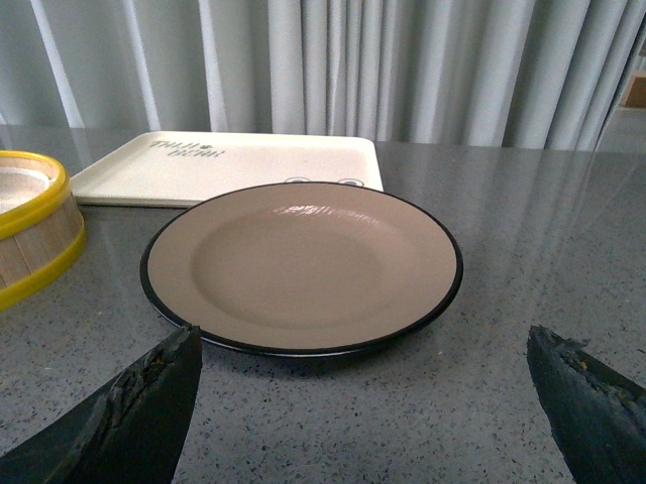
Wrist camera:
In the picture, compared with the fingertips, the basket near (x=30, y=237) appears higher.
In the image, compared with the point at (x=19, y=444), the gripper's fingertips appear higher.
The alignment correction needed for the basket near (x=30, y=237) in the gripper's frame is 0.233 metres to the left and 0.077 metres down.
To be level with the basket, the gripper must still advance 0.191 metres.
